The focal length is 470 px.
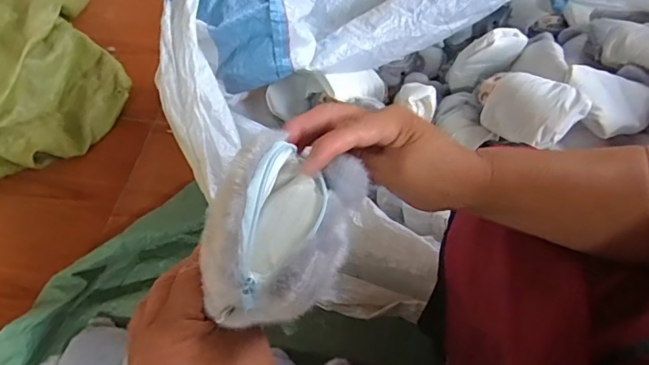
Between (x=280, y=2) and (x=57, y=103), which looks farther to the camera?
(x=57, y=103)

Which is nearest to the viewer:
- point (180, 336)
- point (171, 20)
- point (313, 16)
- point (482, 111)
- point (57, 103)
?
point (180, 336)

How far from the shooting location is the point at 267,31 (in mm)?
710

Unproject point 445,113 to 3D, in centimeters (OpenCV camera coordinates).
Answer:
(20.7, -11.8, 79.6)

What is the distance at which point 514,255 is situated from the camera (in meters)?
0.37

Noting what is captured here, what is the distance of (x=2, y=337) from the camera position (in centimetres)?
70.8

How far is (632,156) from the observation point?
360 mm

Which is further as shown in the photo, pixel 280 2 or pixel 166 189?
pixel 166 189

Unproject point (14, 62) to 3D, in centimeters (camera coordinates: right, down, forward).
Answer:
(-62.7, -24.4, 94.5)

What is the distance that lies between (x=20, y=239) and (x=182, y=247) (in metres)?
0.33

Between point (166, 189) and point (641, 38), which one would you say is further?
point (166, 189)

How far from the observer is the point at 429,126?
33.2 cm

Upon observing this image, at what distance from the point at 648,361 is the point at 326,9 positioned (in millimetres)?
719

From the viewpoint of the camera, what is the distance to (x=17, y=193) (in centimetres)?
92.2

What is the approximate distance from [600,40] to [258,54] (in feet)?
1.91

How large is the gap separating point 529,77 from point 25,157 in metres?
0.89

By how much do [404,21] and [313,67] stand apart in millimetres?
169

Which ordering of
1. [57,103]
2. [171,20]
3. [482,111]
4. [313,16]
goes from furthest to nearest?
1. [57,103]
2. [313,16]
3. [482,111]
4. [171,20]

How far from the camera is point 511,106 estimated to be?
67.4 cm

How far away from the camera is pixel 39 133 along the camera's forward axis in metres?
0.90

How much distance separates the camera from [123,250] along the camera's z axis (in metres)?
0.76

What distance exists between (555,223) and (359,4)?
627mm

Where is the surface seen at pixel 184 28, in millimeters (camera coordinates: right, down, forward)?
(-193, -213, 644)
